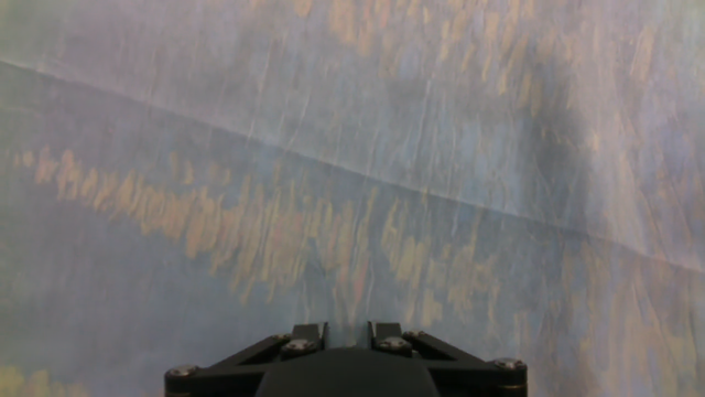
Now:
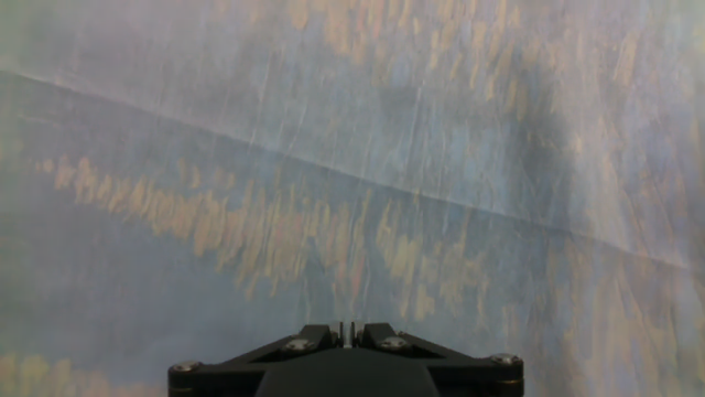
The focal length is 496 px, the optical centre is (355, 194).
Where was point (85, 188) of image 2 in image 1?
[68, 182]
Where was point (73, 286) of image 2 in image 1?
[53, 289]
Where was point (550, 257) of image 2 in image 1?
[565, 261]
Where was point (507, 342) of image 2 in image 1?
[518, 351]
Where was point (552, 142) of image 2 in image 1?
[567, 140]
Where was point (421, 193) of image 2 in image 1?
[429, 192]
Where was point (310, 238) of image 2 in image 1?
[311, 239]
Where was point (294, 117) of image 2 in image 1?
[295, 109]
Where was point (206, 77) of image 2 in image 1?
[201, 66]
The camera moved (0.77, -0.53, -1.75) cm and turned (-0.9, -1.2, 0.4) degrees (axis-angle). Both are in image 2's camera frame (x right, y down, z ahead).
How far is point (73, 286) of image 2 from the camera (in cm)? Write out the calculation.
Match in image 1: (53, 289)
Lens distortion: small
With the camera's turn undone = (53, 289) rotated by (0.9, 1.2, -0.4) degrees = (69, 282)
Shift in x = 69 - 73 = -4 px, too small to triangulate
Depth by eye ≈ 26.9 cm
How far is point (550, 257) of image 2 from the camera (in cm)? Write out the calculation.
Match in image 1: (565, 261)
Lens distortion: small
With the camera's turn undone = (565, 261) rotated by (0.9, 1.2, -0.4) degrees = (577, 252)
Shift in x = 577 - 550 = 27 px
Pixels from centre = 577 - 355 = 222 px
Depth = (focal length · move right - pixels from centre · move ahead) / shift = (496 · 0.77 - 222 · (-1.75)) / 27 = (381.92 - (-388.5)) / 27 = 770.42 / 27 = 28.5 cm
